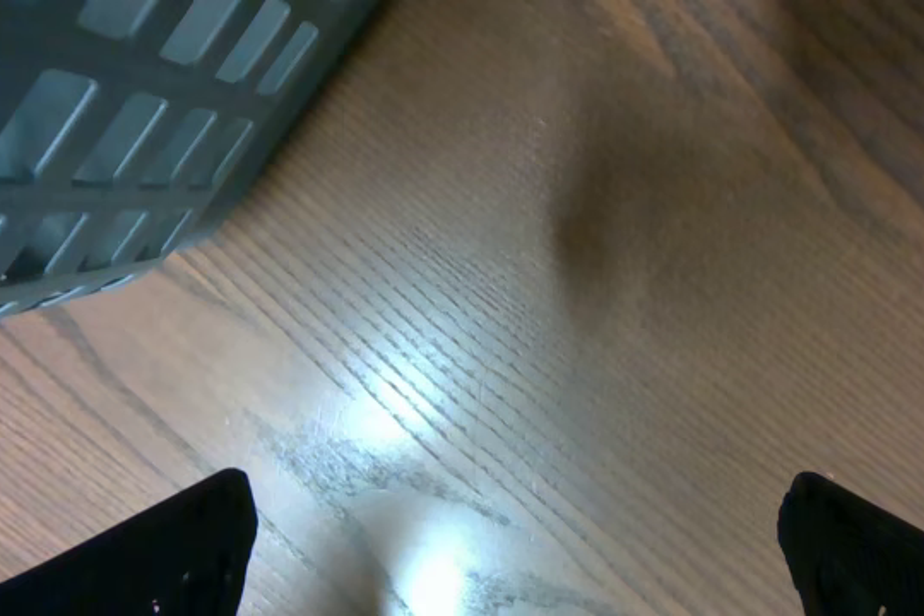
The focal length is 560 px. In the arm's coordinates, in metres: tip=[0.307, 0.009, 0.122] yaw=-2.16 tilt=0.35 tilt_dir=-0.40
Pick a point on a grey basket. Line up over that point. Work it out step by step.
Grey basket: at (134, 96)
Spot straight below the gripper: (534, 355)
Offset right in the picture: about -0.090 m
Offset up in the picture: about 0.077 m
Picture right, in the arm's axes = (cos(yaw), sin(yaw)) = (cos(-2.16), sin(-2.16)) = (-0.556, -0.831)
Picture up, in the arm's axes = (-sin(yaw), cos(yaw)) = (0.831, -0.556)
Move = offset right * picture right + offset up * picture up = -0.090 * (-0.556, -0.831) + 0.077 * (0.831, -0.556) = (0.114, 0.032) m
Target = tip + move = (0.307, 0.009) + (0.114, 0.032) = (0.421, 0.041) m
Distance to move = sqrt(0.114^2 + 0.032^2) = 0.118 m
Already lined up (within 0.02 m)? 0.118 >= 0.02, so no
